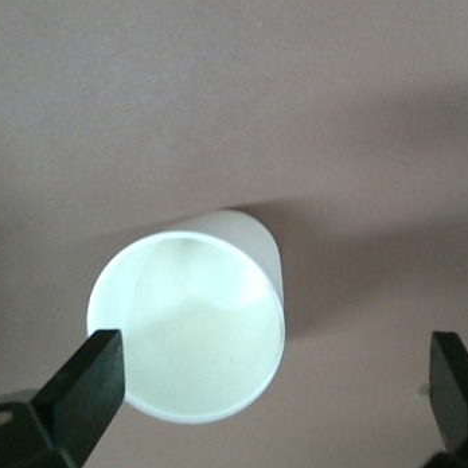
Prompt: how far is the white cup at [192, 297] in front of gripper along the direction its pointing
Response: about 10.7 centimetres

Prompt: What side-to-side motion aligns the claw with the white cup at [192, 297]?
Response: left by 5.1 centimetres

